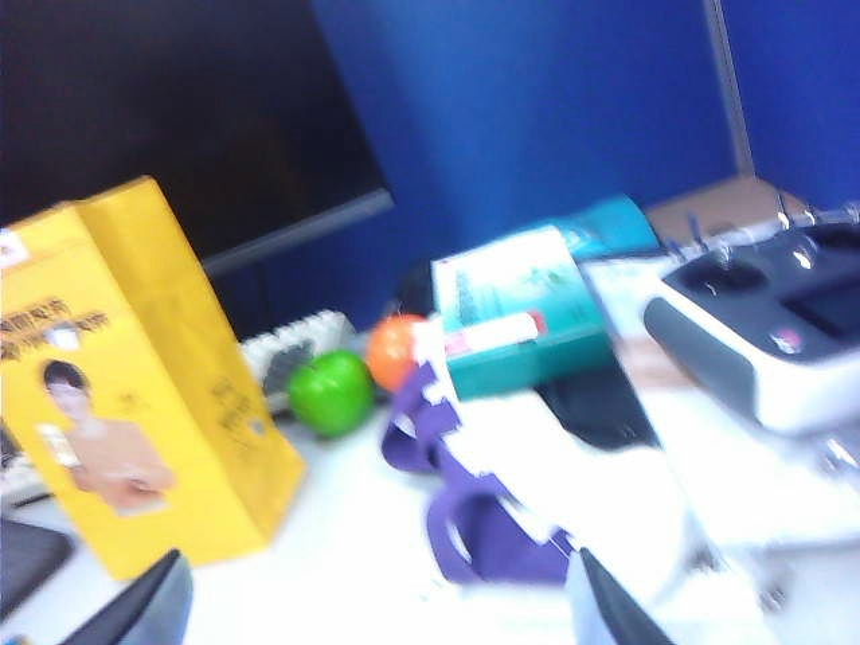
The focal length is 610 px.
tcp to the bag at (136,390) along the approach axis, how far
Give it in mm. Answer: Approx. 263 millimeters
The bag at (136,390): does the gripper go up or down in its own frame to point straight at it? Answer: Down
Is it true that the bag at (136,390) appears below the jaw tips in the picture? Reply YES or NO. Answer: NO
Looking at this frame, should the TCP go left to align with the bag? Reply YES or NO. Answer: YES
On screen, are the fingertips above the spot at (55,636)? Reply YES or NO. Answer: YES
